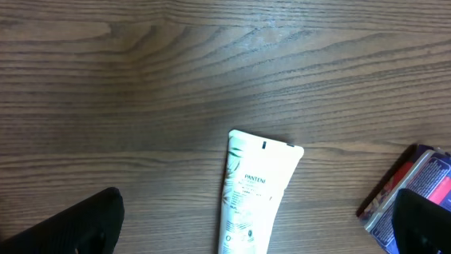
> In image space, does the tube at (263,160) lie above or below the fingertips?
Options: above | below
above
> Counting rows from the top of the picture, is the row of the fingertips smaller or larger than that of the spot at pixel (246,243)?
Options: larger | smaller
smaller
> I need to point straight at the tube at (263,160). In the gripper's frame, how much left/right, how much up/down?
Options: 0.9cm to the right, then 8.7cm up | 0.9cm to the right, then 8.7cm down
0.9cm to the right, then 8.7cm down
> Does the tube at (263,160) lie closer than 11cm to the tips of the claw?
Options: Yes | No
No
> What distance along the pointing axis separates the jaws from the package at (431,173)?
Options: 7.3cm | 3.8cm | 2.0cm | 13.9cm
13.9cm
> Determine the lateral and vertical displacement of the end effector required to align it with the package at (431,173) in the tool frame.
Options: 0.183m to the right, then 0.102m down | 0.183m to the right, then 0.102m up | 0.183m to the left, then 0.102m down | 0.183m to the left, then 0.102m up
0.183m to the right, then 0.102m down
